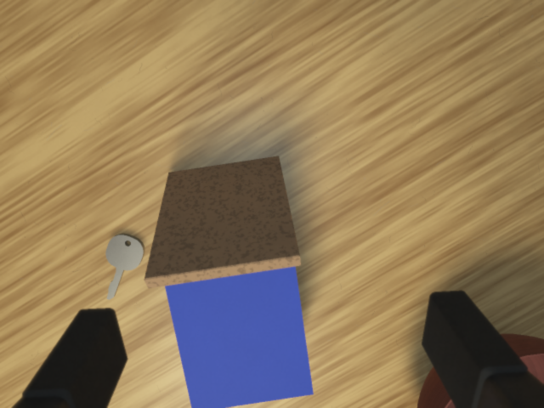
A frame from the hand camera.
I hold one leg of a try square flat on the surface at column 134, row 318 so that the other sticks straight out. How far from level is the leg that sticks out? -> 90°
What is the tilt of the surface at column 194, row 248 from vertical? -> 28°
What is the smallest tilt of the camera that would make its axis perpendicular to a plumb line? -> 79°
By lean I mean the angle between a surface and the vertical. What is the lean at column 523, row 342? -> 10°
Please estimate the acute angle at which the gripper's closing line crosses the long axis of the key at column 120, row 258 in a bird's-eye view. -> 65°
